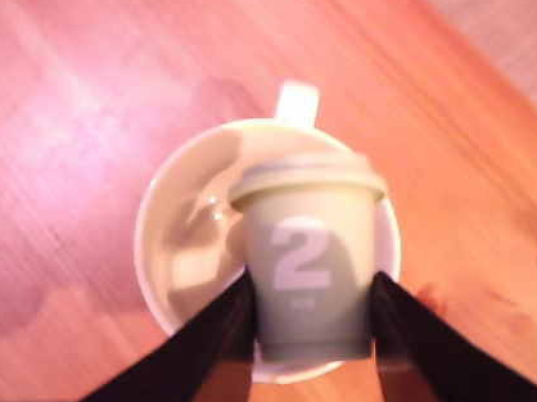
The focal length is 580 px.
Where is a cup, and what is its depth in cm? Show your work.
Position in the image: (305, 206)
Edges: (307, 153), (307, 361)
Apparent span = 361 - 153 = 208 px
Physical span ≈ 4.1 cm
Depth = focal length · physical span / apparent span = 580 · 4.1 / 208 = 11.4 cm
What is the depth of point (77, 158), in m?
0.255
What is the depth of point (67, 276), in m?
0.239
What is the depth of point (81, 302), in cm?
23.6
